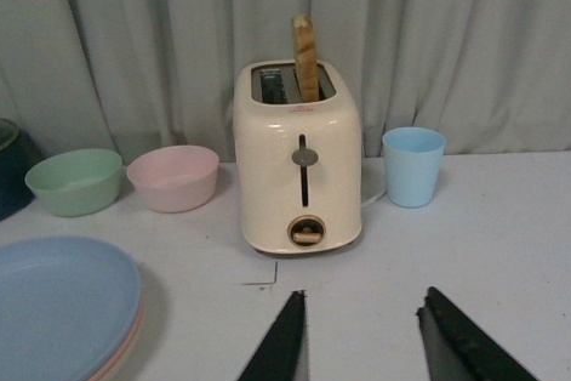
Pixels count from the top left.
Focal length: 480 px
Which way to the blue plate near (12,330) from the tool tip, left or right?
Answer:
Left
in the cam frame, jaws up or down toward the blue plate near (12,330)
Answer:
Down
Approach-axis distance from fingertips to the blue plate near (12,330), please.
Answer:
Approx. 234 mm
